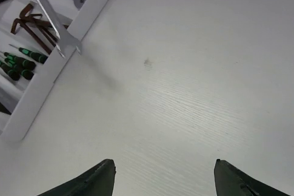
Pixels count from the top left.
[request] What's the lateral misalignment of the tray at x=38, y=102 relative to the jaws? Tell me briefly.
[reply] 230 mm to the left.
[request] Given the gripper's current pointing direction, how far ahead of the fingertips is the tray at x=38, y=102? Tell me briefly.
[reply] Around 241 mm forward.
